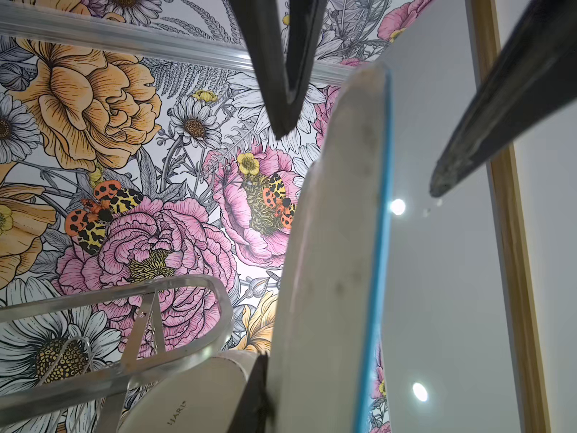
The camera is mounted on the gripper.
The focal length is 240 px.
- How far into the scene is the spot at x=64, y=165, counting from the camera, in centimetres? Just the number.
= 50.3
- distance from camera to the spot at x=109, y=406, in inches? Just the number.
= 5.6
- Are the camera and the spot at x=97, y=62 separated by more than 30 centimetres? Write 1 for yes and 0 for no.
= 1
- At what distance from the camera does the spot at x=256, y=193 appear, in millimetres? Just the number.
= 665
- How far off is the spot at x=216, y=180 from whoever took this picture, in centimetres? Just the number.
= 62.5
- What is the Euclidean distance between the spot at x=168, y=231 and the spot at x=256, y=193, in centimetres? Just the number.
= 23.8
